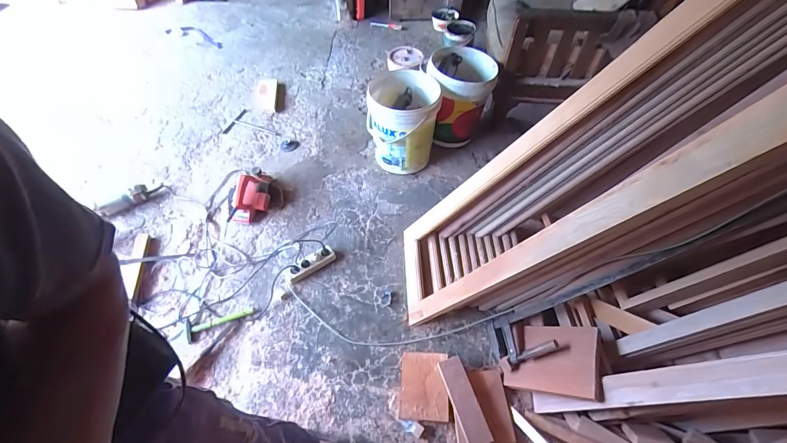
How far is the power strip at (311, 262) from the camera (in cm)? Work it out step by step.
Opposite edges: (286, 278), (334, 251)
True size ~ 21.6 cm
Size in the image = sqrt((334 - 286)**2 + (278 - 251)**2) = 55 px
Focal length ~ 360 px
Distance = focal length * true size / size in the image = 360 * 21.6 / 55 = 141.4 cm
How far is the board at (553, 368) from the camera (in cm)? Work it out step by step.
Opposite edges: (503, 369), (600, 369)
True size ~ 29.5 cm
Size in the image = 600 - 503 = 97 px
Distance = focal length * true size / size in the image = 360 * 29.5 / 97 = 109.5 cm
